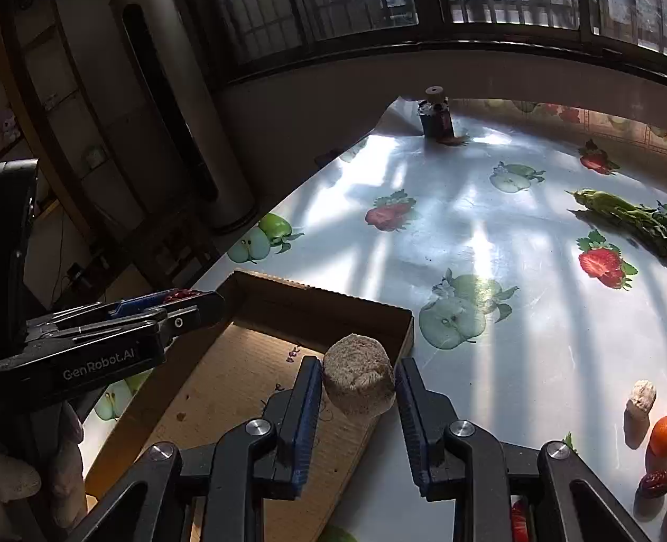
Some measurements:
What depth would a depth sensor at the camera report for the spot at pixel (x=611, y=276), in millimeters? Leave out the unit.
238
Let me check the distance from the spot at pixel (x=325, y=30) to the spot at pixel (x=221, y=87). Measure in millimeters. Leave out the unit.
728
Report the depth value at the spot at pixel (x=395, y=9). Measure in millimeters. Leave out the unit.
1035
